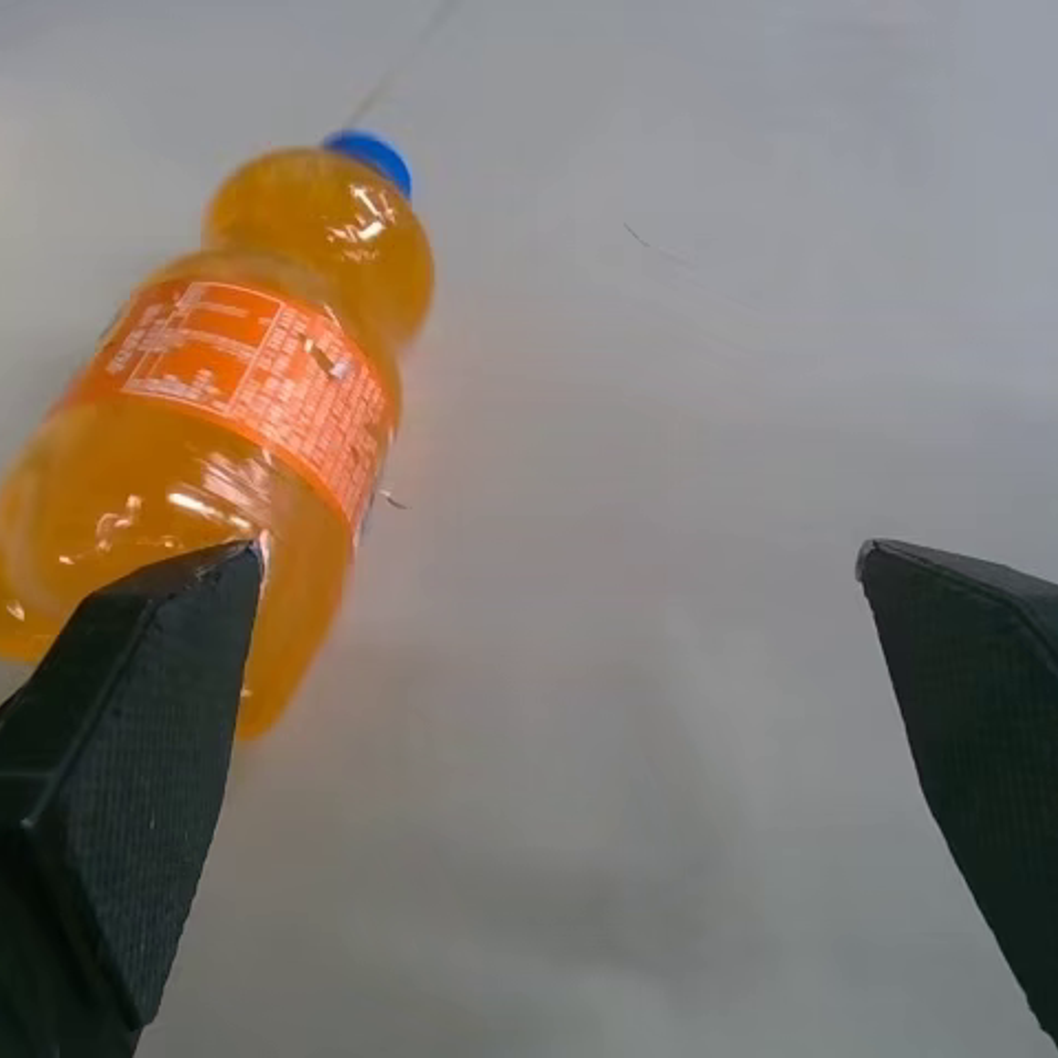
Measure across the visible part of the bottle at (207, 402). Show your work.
True size ~ 5.3 cm
Edges: (91, 364), (382, 460)
Size in the image = sqrt((382 - 91)**2 + (460 - 364)**2) = 306 px
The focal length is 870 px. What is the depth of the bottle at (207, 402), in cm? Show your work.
Depth = focal length * true size / size in the image = 870 * 5.3 / 306 = 15.1 cm
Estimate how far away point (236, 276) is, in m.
0.158
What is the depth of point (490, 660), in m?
0.158
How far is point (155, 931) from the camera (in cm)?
7.2
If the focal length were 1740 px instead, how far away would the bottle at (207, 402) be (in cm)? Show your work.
Depth = focal length * true size / size in the image = 1740 * 5.3 / 306 = 30.1 cm
